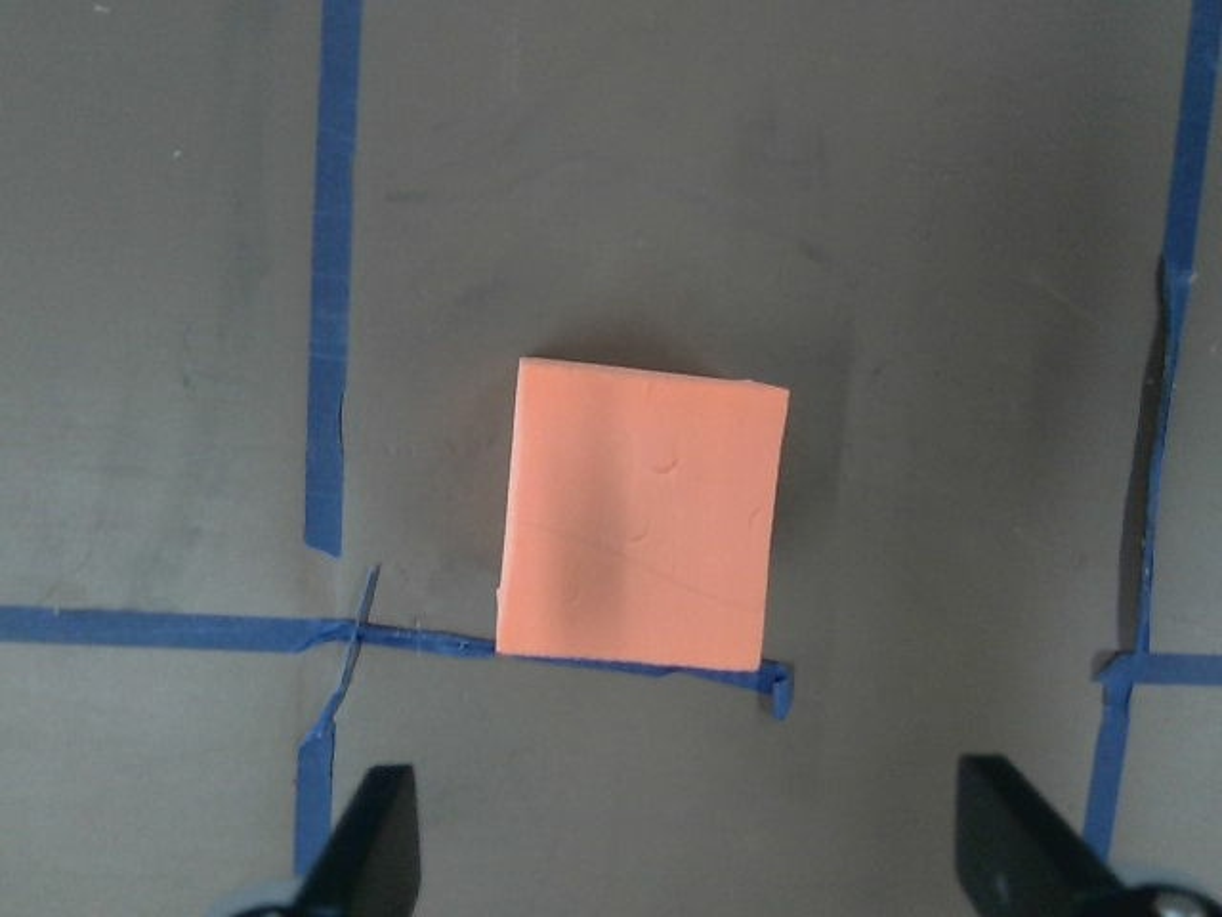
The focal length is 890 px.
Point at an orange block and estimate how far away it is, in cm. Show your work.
Pixel: (642, 472)
Edge pixels: (628, 660), (654, 373)
Apparent size = √((654 − 628)² + (660 − 373)²) = 288 px
Physical size ≈ 6.3 cm
Distance = focal length × physical size / apparent size = 890 × 6.3 / 288 = 19.5 cm
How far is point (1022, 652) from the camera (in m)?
0.267
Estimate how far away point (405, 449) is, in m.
0.243
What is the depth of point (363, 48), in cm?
22.8
